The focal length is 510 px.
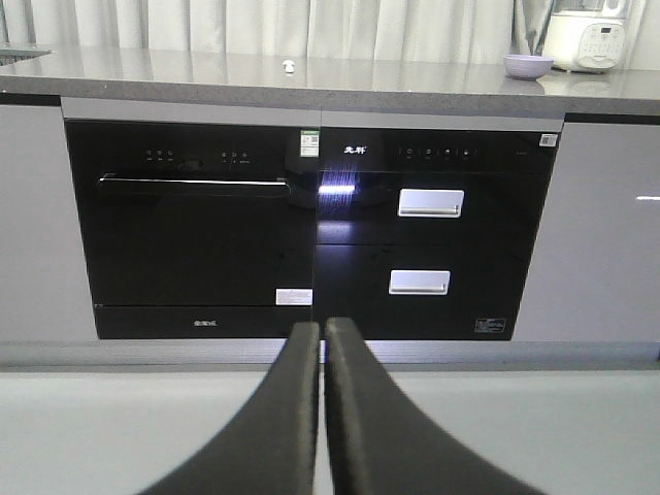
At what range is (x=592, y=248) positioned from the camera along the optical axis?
1.358 metres

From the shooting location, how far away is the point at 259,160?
124.3cm

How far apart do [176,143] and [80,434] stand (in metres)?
0.740

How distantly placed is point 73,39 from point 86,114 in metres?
0.739

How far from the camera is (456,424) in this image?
135.5 centimetres

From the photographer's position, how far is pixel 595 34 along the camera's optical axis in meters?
1.556

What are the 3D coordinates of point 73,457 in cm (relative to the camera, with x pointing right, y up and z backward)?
(-56.2, -52.8, -120.4)

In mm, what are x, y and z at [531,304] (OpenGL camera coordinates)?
(602, -216, -1469)

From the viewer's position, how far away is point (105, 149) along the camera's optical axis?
3.952 ft

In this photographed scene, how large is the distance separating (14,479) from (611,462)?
1393mm

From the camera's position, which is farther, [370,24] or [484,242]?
[370,24]

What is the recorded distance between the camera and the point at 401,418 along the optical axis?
0.080 meters

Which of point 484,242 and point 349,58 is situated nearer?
point 484,242

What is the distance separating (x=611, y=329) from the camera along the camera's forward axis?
148.5 centimetres

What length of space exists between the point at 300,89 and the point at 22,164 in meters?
0.667

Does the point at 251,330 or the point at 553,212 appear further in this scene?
the point at 251,330

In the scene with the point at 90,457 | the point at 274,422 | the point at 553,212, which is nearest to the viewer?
the point at 274,422

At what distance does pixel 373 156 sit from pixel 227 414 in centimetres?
76.1

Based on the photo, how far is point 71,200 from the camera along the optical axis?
1250mm

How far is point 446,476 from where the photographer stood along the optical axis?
2.49 inches

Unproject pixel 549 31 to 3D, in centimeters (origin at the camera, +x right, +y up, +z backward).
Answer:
(74.7, 63.7, -168.6)

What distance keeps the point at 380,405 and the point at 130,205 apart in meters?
1.271

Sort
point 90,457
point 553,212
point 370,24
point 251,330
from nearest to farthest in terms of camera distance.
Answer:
point 90,457
point 553,212
point 251,330
point 370,24
